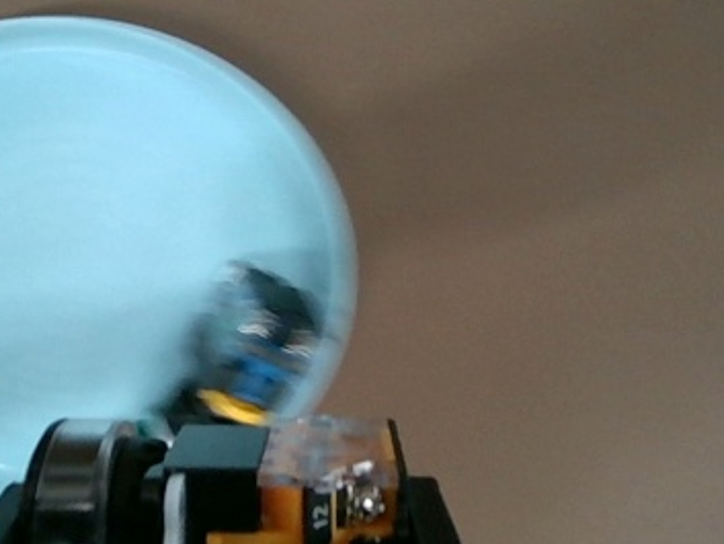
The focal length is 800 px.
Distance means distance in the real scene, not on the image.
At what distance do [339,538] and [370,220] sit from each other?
0.17m

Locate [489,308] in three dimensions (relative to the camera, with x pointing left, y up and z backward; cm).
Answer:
(-4.9, -1.4, -32.4)

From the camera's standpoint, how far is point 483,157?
294mm

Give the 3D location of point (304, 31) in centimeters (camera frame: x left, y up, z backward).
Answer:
(1.9, 7.9, -25.5)

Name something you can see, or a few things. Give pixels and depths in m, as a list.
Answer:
- orange switch (271, 534): 0.132 m

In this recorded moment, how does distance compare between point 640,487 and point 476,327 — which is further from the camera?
point 640,487

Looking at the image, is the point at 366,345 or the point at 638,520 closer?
the point at 366,345

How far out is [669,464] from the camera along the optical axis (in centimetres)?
39.1

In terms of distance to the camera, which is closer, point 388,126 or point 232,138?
point 232,138

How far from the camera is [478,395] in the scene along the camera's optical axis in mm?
341

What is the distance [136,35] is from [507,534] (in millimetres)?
277

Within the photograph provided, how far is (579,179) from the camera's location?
0.31 metres

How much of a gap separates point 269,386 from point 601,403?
16.7 centimetres

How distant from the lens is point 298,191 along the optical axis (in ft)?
0.88

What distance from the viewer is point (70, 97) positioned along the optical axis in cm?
23.8

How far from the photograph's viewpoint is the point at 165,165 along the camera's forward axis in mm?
257

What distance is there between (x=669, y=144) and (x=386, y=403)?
0.15m

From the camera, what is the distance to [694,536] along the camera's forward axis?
418mm
